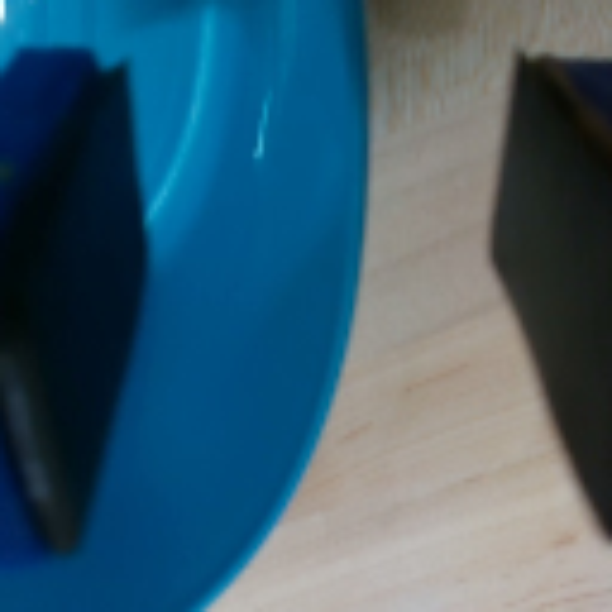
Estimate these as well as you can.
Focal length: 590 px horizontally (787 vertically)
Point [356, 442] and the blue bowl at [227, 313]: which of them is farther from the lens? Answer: point [356, 442]
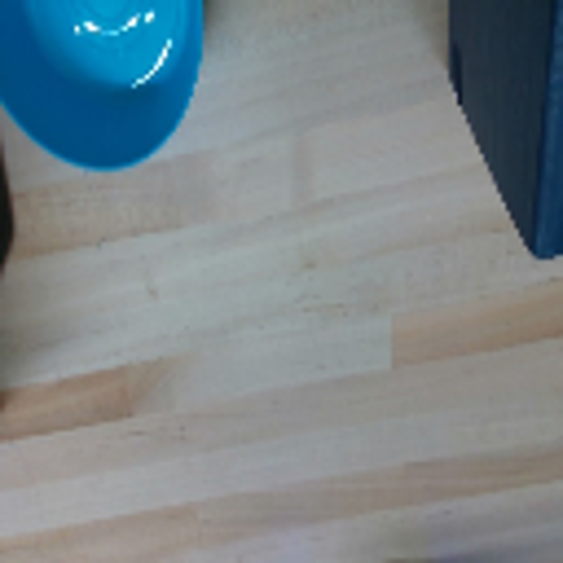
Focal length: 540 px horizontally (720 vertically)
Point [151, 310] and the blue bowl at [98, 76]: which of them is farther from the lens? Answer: point [151, 310]
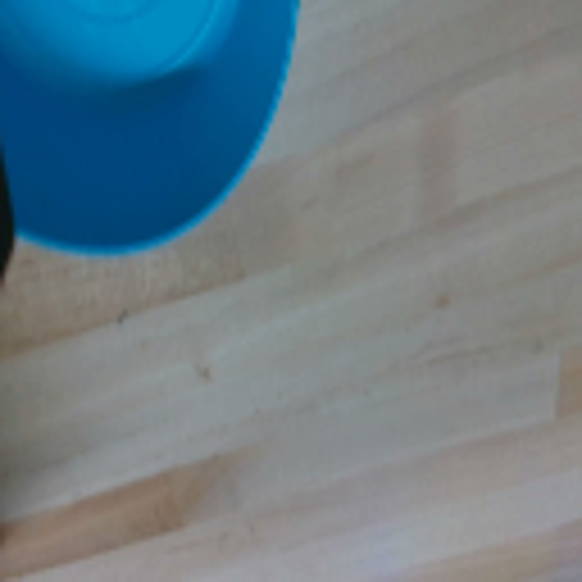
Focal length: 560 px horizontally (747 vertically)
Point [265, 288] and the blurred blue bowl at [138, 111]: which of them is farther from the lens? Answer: point [265, 288]
